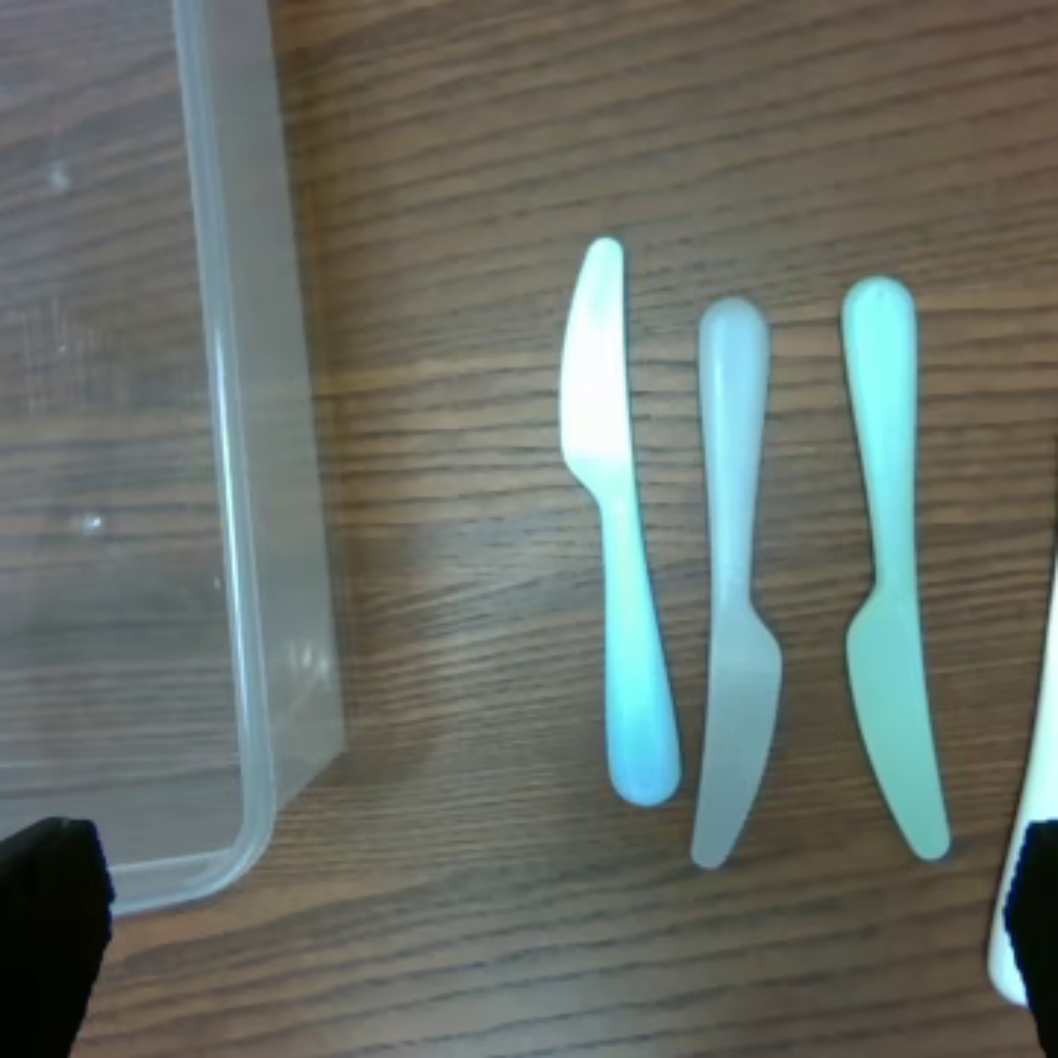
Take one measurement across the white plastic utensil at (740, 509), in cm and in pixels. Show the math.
Actual size ≈ 16.8 cm
Edges: (734, 842), (744, 301)
Size in the image = √((744 − 734)² + (842 − 301)²) = 541 px
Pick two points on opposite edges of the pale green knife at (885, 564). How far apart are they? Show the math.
Actual size ≈ 16.8 cm
Edges: (868, 281), (903, 832)
Size in the image = √((903 − 868)² + (832 − 281)²) = 552 px
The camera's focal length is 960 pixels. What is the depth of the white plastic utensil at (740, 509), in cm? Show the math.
Distance from the camera = focal length × actual size ÷ size in the image = 960 × 16.8 ÷ 541 = 29.8 cm
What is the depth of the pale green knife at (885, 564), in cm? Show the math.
Distance from the camera = focal length × actual size ÷ size in the image = 960 × 16.8 ÷ 552 = 29.2 cm
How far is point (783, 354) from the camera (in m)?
0.298
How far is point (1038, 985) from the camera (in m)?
0.090
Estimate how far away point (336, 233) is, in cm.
31.5
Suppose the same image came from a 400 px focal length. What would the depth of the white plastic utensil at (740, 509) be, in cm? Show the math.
Distance from the camera = focal length × actual size ÷ size in the image = 400 × 16.8 ÷ 541 = 12.4 cm
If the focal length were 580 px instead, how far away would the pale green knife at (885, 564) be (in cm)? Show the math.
Distance from the camera = focal length × actual size ÷ size in the image = 580 × 16.8 ÷ 552 = 17.7 cm
